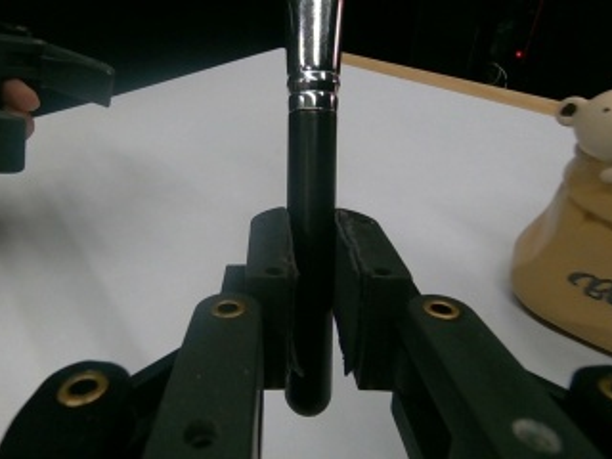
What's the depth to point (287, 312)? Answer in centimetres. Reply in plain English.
In camera coordinates, point (287, 312) has a depth of 7.0 centimeters.

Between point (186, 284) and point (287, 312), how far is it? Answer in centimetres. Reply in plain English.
The Euclidean distance from point (287, 312) to point (186, 284) measures 15.8 centimeters.

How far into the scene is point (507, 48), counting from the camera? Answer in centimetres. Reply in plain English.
From the look of it, point (507, 48) is 179.3 centimeters from the camera.

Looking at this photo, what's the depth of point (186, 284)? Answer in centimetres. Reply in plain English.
From the viewpoint of this photo, point (186, 284) is 21.6 centimeters away.

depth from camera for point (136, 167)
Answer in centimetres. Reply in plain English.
The camera sees point (136, 167) at a depth of 31.7 centimeters.

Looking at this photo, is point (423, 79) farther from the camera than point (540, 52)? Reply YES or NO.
NO.

